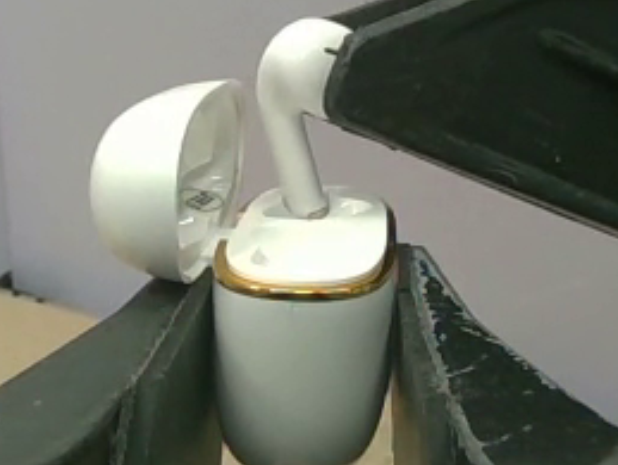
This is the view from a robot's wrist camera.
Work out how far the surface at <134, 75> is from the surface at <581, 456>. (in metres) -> Roughly 0.775 m.
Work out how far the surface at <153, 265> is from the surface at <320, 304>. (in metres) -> Roughly 0.022 m.
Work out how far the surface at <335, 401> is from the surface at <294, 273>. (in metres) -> Roughly 0.016 m.
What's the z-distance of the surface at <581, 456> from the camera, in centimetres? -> The depth is 7.2 cm.
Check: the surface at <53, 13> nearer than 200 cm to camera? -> Yep
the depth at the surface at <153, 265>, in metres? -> Somewhere near 0.118 m.
